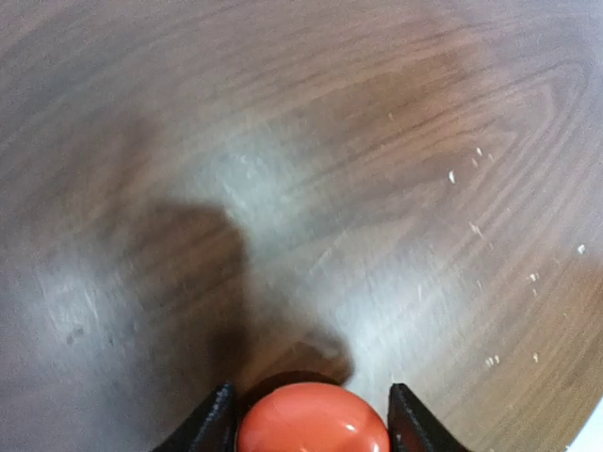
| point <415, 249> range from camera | 11.4 centimetres. |
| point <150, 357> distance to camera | 8.9 centimetres. |
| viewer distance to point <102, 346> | 8.5 centimetres. |
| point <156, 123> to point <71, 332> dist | 7.5 centimetres. |
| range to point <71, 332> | 8.2 centimetres. |
